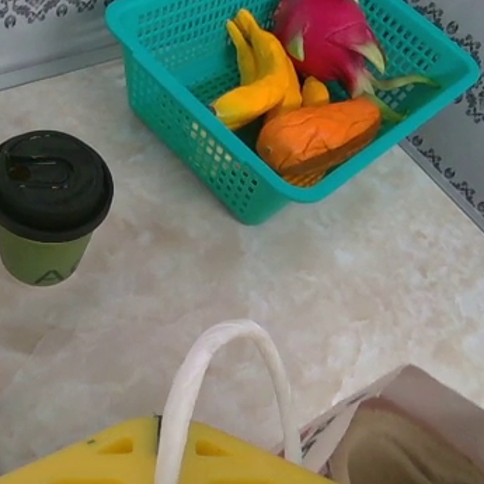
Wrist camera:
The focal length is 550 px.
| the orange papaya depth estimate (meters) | 0.503 |
